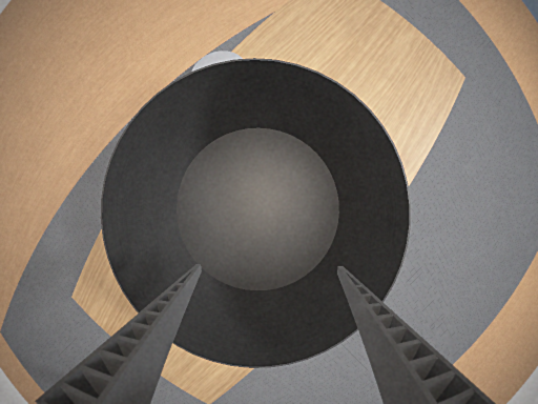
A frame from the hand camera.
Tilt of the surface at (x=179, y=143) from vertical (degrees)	18°
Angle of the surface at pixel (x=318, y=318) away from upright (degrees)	7°
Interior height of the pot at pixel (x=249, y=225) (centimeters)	11.1 cm
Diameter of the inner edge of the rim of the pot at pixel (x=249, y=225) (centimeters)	23.5 cm
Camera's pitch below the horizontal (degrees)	88°
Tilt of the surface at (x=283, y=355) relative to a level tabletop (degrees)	89°
